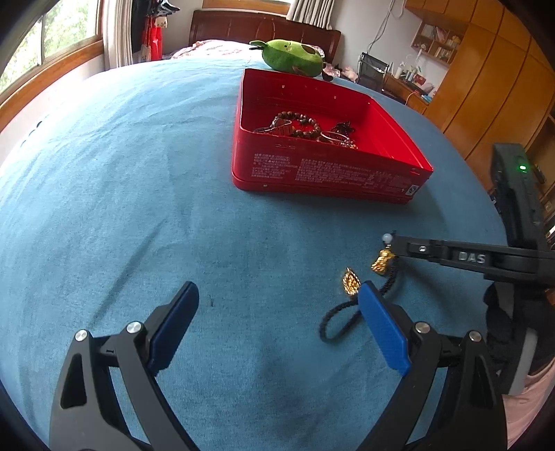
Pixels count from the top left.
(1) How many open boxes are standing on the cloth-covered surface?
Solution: One
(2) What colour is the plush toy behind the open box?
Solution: Green
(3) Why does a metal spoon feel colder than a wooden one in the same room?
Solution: Metal conducts heat away from your hand faster than wood does.
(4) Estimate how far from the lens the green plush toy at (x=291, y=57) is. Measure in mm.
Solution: 442 mm
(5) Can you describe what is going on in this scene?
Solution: A gripper is holding a piece of jewellery with a dark cord over a surface covered in blue fabric. An open box with beaded jewellery inside sits nearby, with a plush toy behind it. Further back there are a bed, a window and wooden cupboards.
